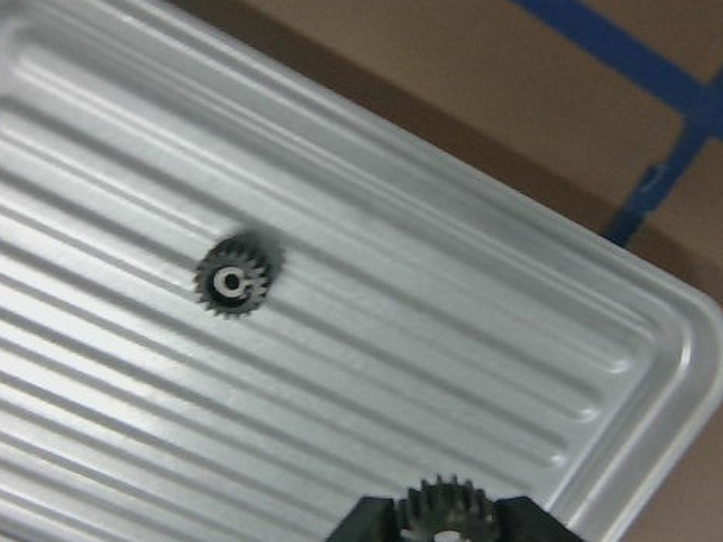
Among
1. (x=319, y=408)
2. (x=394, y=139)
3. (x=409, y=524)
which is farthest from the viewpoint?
(x=319, y=408)

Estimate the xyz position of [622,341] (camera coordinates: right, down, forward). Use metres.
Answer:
(0.083, 0.022, 0.227)

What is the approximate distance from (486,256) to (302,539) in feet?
0.382

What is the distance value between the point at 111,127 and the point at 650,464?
198 millimetres

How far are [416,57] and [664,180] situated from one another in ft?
0.271

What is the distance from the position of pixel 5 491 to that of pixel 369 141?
0.168 m

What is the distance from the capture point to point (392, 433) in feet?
0.779

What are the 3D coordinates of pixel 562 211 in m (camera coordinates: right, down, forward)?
(0.061, -0.018, 0.217)

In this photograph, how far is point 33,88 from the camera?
0.680 feet

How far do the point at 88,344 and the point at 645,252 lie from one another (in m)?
0.175

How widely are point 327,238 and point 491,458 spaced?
92 millimetres

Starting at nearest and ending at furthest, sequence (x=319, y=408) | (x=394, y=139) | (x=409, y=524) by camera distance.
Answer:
(x=409, y=524) → (x=394, y=139) → (x=319, y=408)

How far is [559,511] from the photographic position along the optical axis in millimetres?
244

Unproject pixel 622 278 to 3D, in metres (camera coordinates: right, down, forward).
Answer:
(0.080, 0.002, 0.219)

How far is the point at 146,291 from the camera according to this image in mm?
225

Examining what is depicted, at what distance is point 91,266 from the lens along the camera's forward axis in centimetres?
22.2

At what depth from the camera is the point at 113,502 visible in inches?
9.70

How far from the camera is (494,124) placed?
0.689ft

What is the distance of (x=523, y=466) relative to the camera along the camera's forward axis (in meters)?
0.240

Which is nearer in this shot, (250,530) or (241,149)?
(241,149)

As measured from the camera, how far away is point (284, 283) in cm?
22.3

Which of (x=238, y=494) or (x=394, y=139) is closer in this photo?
(x=394, y=139)

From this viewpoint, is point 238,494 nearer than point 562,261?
No
